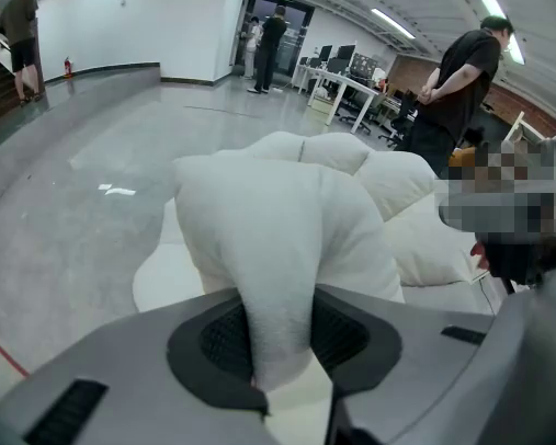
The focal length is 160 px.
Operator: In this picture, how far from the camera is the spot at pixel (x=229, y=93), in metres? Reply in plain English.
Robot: Seen from the camera, the spot at pixel (x=229, y=93) lies at a depth of 2.15 metres.
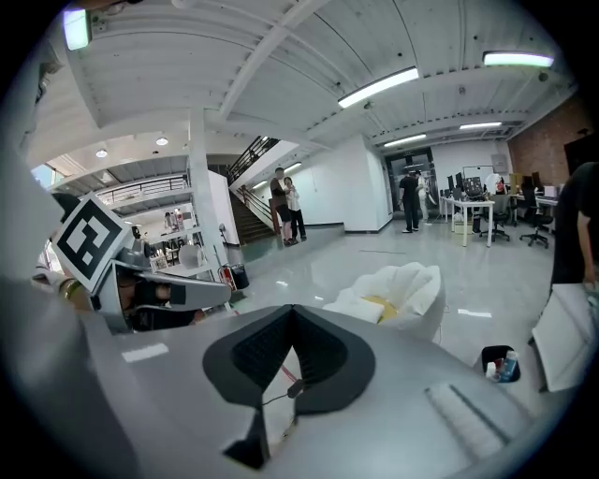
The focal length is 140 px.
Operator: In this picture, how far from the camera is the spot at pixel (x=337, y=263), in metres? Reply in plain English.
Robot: Seen from the camera, the spot at pixel (x=337, y=263) lies at a depth of 2.36 metres.
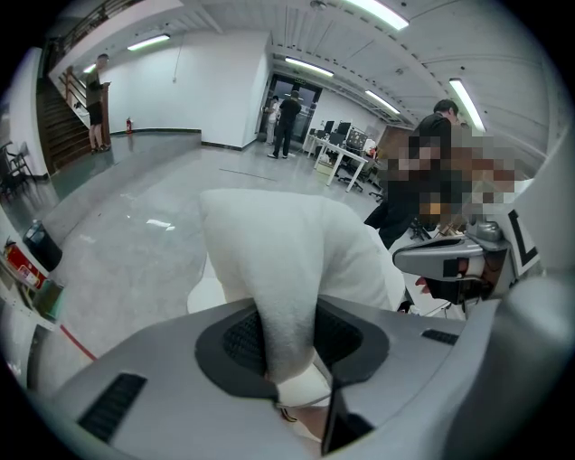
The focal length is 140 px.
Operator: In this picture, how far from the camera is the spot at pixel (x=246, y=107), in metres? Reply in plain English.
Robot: Seen from the camera, the spot at pixel (x=246, y=107) lies at a depth of 2.33 metres.
